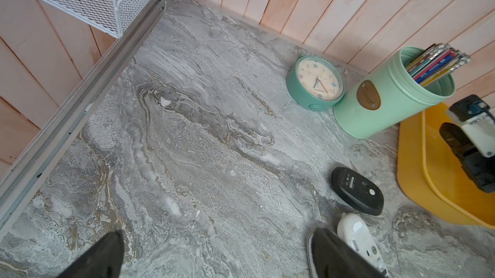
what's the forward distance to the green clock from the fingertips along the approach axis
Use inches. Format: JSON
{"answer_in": 14.4}

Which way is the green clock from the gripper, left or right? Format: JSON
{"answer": "right"}

